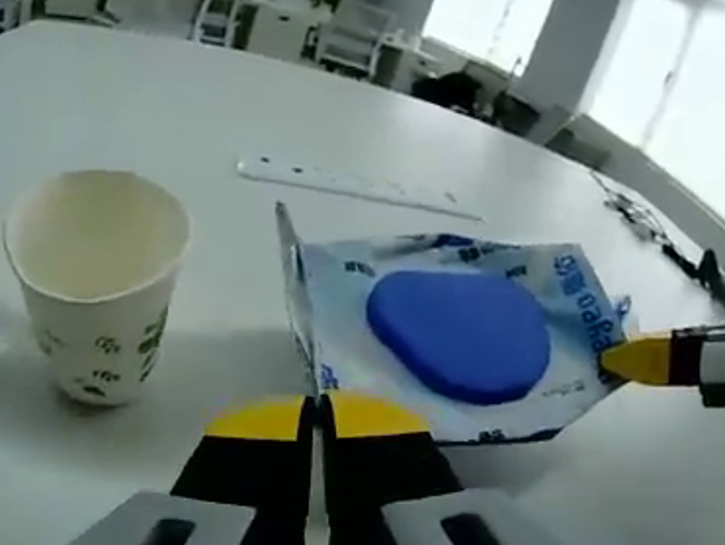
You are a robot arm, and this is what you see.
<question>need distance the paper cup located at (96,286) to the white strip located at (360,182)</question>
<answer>approximately 31 centimetres</answer>
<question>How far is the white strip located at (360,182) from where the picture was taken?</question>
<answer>approximately 43 centimetres</answer>
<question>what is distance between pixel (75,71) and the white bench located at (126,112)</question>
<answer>approximately 16 centimetres</answer>
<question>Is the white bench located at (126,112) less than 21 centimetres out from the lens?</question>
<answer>no</answer>
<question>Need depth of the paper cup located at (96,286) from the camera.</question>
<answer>approximately 15 centimetres</answer>
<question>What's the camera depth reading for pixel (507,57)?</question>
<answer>approximately 302 centimetres</answer>
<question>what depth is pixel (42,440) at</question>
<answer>approximately 12 centimetres</answer>
